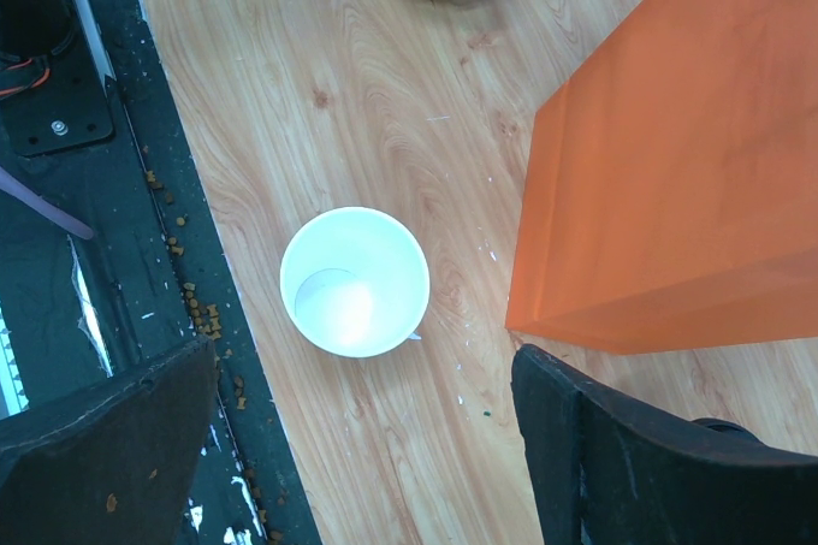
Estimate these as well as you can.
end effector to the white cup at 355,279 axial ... 19 cm.
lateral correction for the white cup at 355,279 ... Left.
